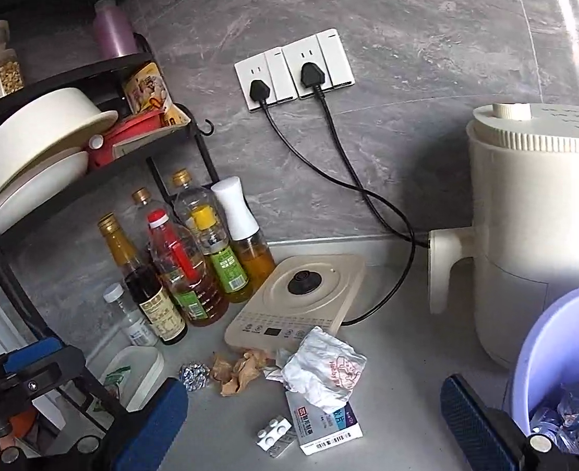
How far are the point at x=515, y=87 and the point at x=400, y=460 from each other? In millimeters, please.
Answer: About 468 millimeters
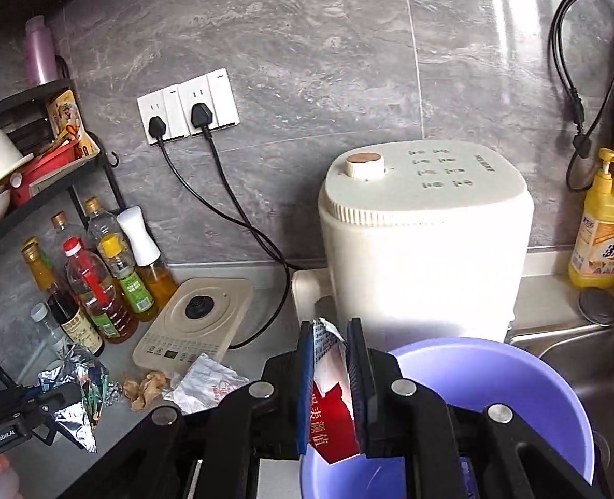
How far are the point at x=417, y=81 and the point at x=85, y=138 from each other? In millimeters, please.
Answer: About 573 millimeters
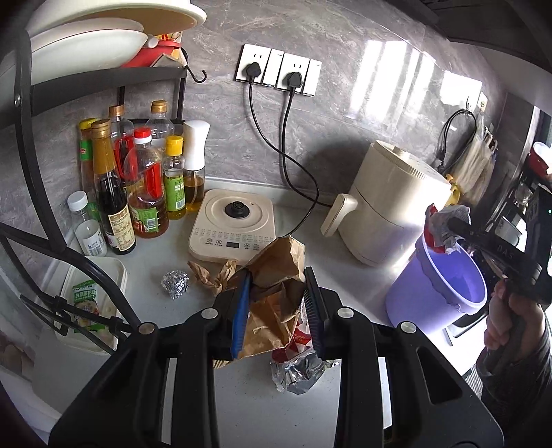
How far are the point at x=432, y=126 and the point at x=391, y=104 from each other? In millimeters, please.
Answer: About 187 millimeters
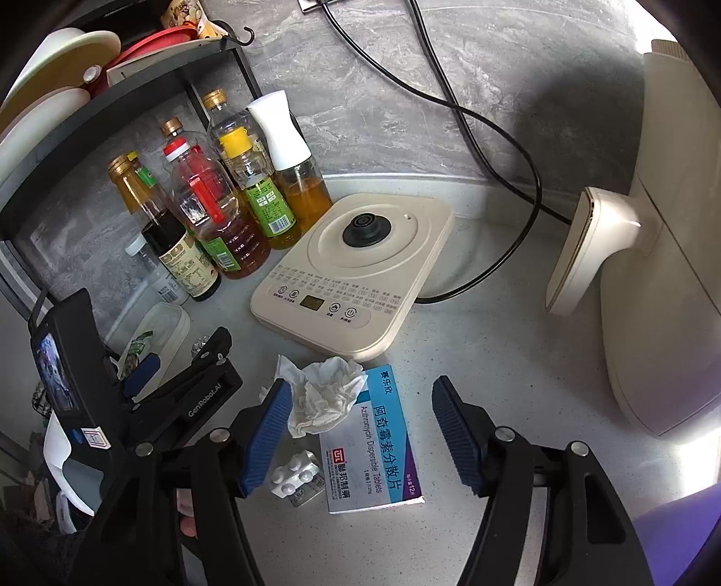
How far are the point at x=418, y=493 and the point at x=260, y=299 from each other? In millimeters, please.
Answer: About 241 millimeters
